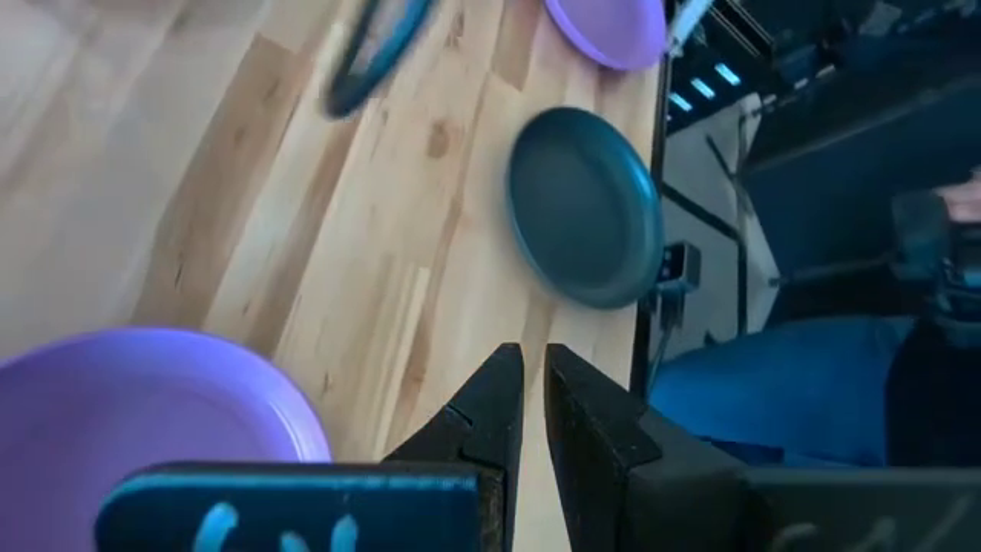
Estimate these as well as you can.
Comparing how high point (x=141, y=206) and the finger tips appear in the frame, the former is higher.
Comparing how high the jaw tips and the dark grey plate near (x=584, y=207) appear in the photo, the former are lower.
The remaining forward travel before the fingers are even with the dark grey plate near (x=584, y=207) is 39.2 centimetres.
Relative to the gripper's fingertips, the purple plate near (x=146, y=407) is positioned 20.1 centimetres left, 10.2 centimetres down and 13.3 centimetres forward.
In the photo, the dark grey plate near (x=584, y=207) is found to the right of the gripper.
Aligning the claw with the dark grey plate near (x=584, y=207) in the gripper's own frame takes 7.9 centimetres right and 4.5 centimetres down.
